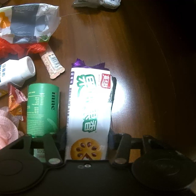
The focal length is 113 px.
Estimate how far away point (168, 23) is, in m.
0.193
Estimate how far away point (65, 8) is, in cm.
20.9
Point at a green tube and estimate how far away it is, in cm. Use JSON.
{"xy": [42, 108], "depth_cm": 13.1}
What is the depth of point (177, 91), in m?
0.174
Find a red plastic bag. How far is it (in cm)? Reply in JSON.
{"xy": [7, 47], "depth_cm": 13.9}
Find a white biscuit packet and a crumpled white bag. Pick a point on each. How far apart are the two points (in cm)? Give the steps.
White biscuit packet: pixel (89, 108), depth ≈ 11.3 cm
Crumpled white bag: pixel (24, 22), depth ≈ 11.6 cm
Difference in the image plane ≈ 15.9 cm
Depth difference = 11.6 − 11.3 = 0.3 cm
Straight-line distance = √(difference in the image plane² + depth difference²) = √(15.9² + 0.3²) = 15.9 cm
